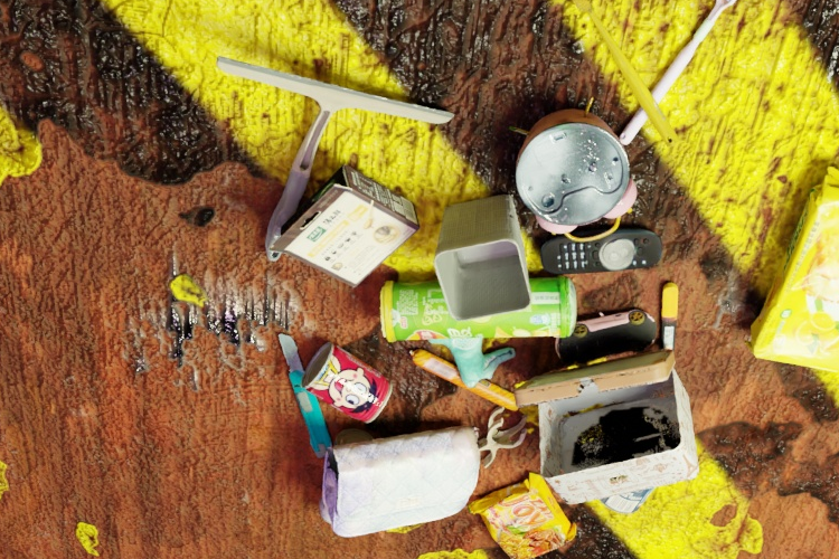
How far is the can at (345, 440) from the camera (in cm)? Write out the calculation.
Edges: (364, 429), (322, 517)
Actual span parallel to the image plane ~ 13.0 cm
Apparent span = sqrt((364 - 322)**2 + (517 - 429)**2) = 98 px
Focal length ~ 1030 px
Depth = focal length * actual span / apparent span = 1030 * 13.0 / 98 = 136.6 cm
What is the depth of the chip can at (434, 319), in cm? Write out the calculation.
Edges: (380, 311), (577, 307)
Actual span parallel to the image plane ~ 22.6 cm
Apparent span = sqrt((577 - 380)**2 + (311 - 307)**2) = 197 px
Depth = focal length * actual span / apparent span = 1030 * 22.6 / 197 = 118.2 cm
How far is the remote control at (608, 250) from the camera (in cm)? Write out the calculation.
Edges: (540, 256), (662, 245)
Actual span parallel to the image plane ~ 13.8 cm
Apparent span = sqrt((662 - 540)**2 + (256 - 245)**2) = 122 px
Depth = focal length * actual span / apparent span = 1030 * 13.8 / 122 = 116.5 cm
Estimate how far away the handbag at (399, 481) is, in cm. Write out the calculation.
Edges: (321, 495), (480, 468)
Actual span parallel to the image plane ~ 20.4 cm
Apparent span = sqrt((480 - 321)**2 + (495 - 468)**2) = 161 px
Depth = focal length * actual span / apparent span = 1030 * 20.4 / 161 = 130.5 cm
